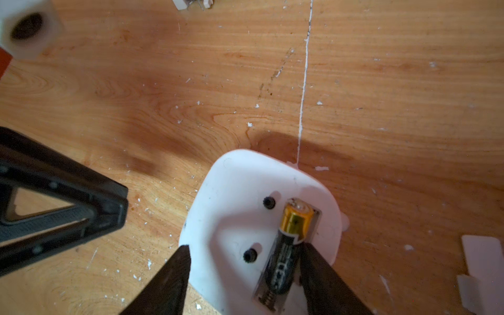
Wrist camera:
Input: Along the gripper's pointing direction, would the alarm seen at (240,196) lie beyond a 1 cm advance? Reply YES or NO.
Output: YES
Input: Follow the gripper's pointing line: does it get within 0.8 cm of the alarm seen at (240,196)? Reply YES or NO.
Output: NO
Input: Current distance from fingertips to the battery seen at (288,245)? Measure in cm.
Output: 2.3
